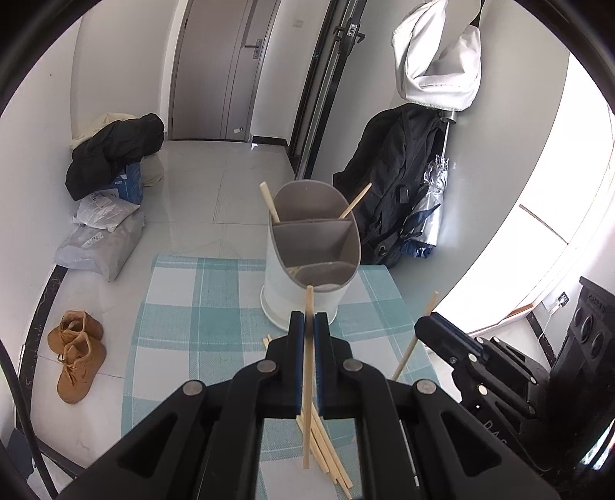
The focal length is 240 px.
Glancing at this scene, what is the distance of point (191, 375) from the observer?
24.0 centimetres

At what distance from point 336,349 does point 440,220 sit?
46.2cm

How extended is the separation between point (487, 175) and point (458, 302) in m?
0.311

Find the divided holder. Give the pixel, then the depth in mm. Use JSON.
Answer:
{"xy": [311, 253], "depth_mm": 302}

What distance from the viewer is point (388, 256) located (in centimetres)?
55.8

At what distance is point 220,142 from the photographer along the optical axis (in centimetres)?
199.4

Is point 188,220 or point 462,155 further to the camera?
point 188,220

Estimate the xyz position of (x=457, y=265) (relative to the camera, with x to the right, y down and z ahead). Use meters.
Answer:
(0.312, 0.007, 0.422)

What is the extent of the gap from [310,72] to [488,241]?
1.966 meters

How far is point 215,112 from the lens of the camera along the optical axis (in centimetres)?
184.0

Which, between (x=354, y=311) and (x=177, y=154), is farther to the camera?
(x=177, y=154)

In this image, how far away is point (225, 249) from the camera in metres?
1.006

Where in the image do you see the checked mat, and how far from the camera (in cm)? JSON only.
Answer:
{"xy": [192, 327], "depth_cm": 28.7}

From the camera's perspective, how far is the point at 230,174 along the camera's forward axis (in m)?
1.539

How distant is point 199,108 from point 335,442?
253.5 cm

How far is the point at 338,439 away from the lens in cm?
22.4

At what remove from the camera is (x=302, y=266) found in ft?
0.863

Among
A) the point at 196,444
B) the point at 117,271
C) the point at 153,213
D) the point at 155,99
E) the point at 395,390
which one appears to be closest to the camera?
the point at 196,444

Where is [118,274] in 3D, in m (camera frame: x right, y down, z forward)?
(-0.768, 0.050, 0.741)
